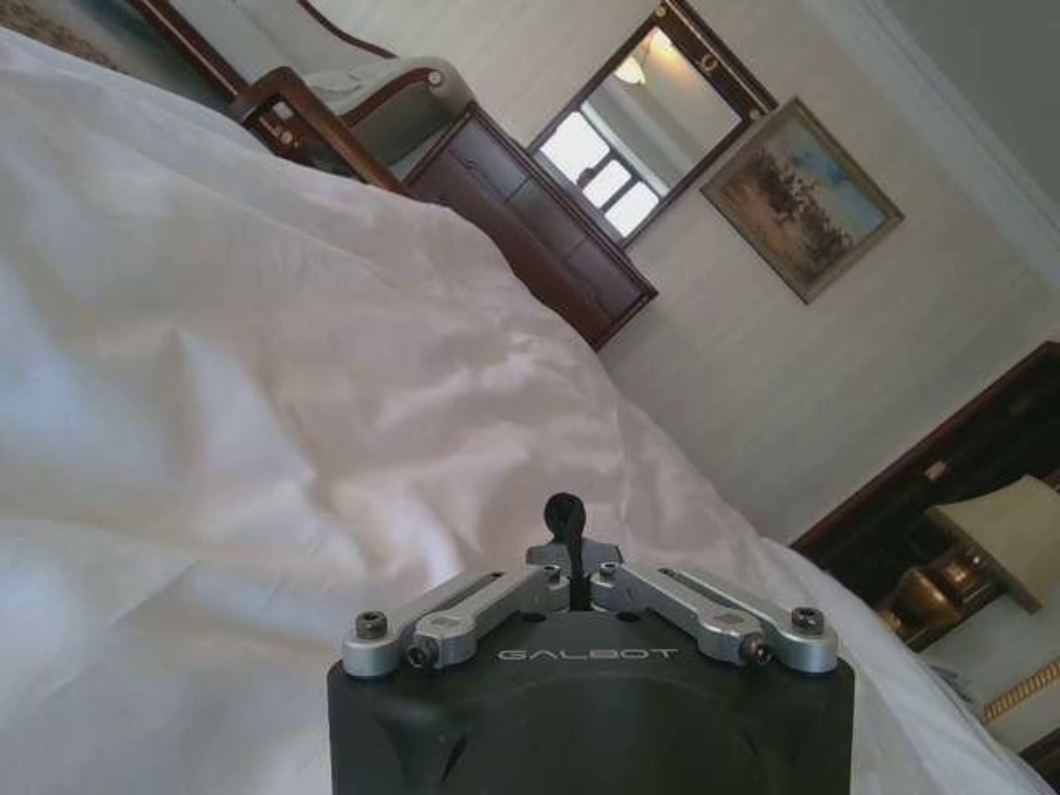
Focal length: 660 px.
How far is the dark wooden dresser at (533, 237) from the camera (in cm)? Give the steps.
True span ≈ 111.6 cm
Opposite edges: (439, 143), (622, 326)
Span in the image = √((622 − 439)² + (326 − 143)²) = 259 px
Distance = focal length × true span ÷ span in the image = 660 × 111.6 ÷ 259 = 284.4 cm
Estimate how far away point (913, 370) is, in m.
3.307
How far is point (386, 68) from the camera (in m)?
2.553
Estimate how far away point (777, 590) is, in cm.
103.1
